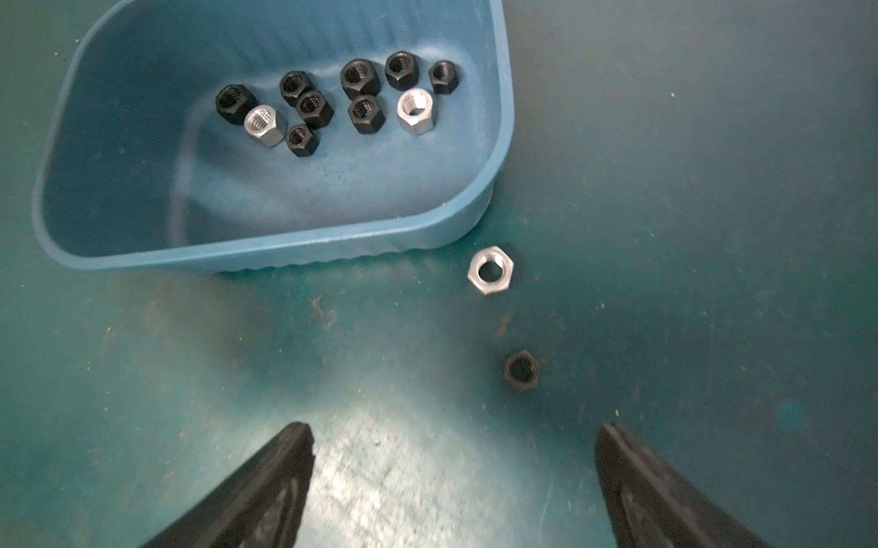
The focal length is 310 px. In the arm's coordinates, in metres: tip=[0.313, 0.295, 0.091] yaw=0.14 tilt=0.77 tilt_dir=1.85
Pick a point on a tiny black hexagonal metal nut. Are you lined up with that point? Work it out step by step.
Tiny black hexagonal metal nut: pixel (521, 371)
Spot straight below the gripper: (465, 412)
Gap right in the picture ≈ 0.031 m
Gap up in the picture ≈ 0.020 m
Picture right, in the arm's axes = (cos(yaw), sin(yaw)) = (cos(0.14), sin(0.14)) = (0.990, 0.140)
Picture up, in the arm's axes = (-sin(yaw), cos(yaw)) = (-0.140, 0.990)
Move = gap right × picture right + gap up × picture up = 0.031 × (0.990, 0.140) + 0.020 × (-0.140, 0.990) = (0.028, 0.024) m
Goal = tip + move = (0.313, 0.295) + (0.028, 0.024) = (0.341, 0.319) m
Length of the move = √(0.028² + 0.024²) = 0.037 m
Lined up (within 0.02 m)? 0.037 ≥ 0.02, so no
